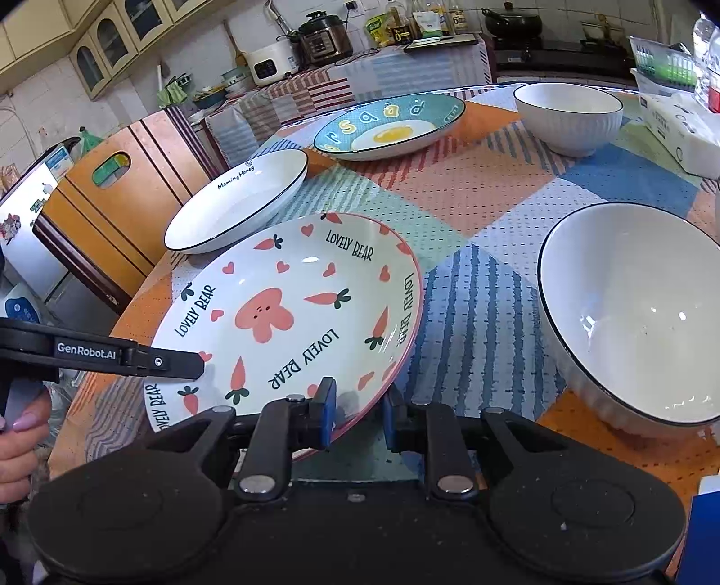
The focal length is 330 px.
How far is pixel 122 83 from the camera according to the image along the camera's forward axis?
1544mm

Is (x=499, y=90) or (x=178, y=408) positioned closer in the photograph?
(x=178, y=408)

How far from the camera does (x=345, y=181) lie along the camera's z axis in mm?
355

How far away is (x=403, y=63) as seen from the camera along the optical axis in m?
1.004

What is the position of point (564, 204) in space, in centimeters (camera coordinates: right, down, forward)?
(17.1, -8.8, 22.4)

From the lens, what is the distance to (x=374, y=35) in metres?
1.214

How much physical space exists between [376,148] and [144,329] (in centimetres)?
31.1

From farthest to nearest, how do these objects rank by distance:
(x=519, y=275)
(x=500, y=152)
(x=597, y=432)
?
(x=500, y=152) > (x=519, y=275) > (x=597, y=432)

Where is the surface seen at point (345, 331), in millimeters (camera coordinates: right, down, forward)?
(-6, 12, 205)

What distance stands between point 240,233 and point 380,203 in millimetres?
141

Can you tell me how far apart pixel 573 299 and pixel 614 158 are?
0.825 ft

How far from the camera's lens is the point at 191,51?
1.400 metres

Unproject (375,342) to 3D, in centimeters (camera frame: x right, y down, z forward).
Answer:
(1.2, 1.7, 18.9)

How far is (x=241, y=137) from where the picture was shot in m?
1.428

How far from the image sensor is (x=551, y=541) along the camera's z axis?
3.7 centimetres

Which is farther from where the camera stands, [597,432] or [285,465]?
[597,432]

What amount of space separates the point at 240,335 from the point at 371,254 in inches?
4.40

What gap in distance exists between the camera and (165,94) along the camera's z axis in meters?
1.546

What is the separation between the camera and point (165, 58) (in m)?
1.440

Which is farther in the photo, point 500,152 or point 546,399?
point 500,152

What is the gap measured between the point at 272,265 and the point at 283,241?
0.022 meters

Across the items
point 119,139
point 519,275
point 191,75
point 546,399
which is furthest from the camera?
point 191,75

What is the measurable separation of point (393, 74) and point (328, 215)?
1.179 m
